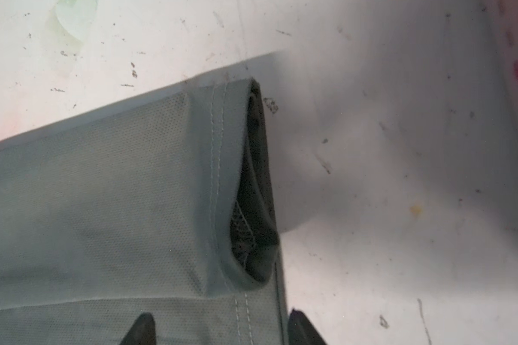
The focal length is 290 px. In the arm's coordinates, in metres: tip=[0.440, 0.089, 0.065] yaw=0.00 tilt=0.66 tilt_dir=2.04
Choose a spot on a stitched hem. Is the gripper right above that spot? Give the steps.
Stitched hem: at (216, 150)
Spot straight below the gripper: (236, 295)
Error right in the image ~ -0.007 m
Error up in the image ~ 0.057 m
Image right, in the arm's axes = (cos(yaw), sin(yaw)) = (cos(0.00), sin(0.00)) = (1.000, 0.000)
Image up, in the arm's axes = (-sin(yaw), cos(yaw)) = (0.000, 1.000)
Move = error right * image right + error up * image up = -0.007 * (1.000, 0.000) + 0.057 * (0.000, 1.000) = (-0.007, 0.057) m
New position = tip + move = (0.440, 0.089) + (-0.007, 0.057) = (0.433, 0.146) m
Distance to move = sqrt((-0.007)**2 + 0.057**2) = 0.057 m
Lined up (within 0.02 m)? 0.057 >= 0.02, so no
